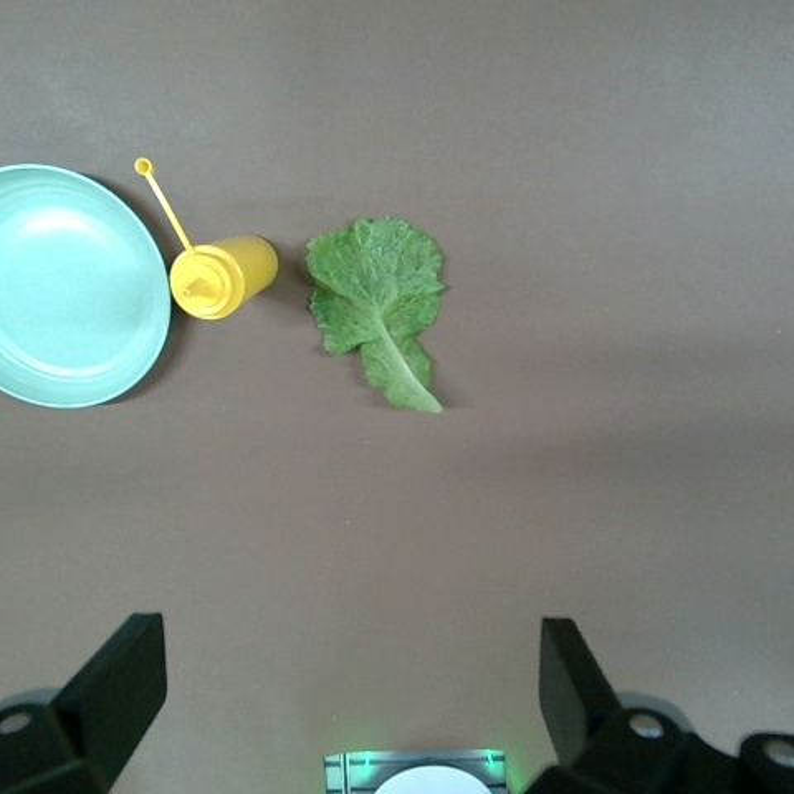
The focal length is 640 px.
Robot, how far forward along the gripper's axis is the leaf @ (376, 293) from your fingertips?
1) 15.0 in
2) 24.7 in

1

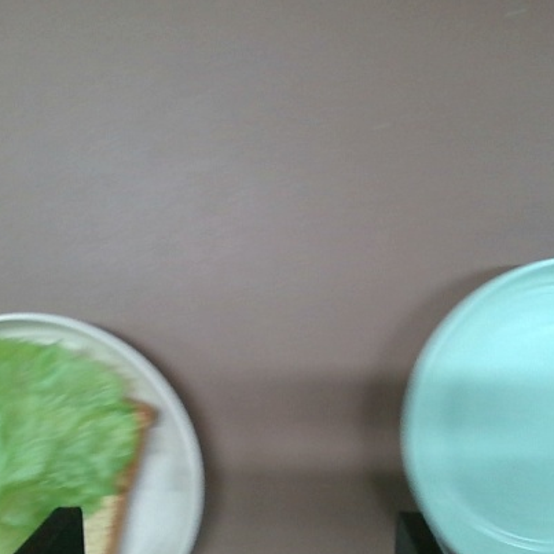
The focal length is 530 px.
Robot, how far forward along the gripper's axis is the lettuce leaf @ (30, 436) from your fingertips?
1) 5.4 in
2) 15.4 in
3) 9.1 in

1

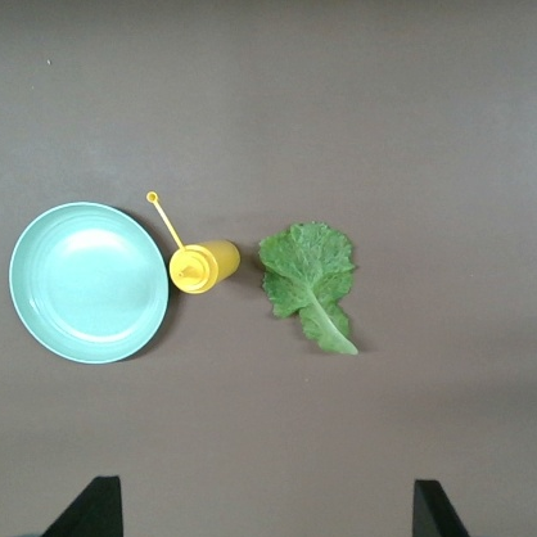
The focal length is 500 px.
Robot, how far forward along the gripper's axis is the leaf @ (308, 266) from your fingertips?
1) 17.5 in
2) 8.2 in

1

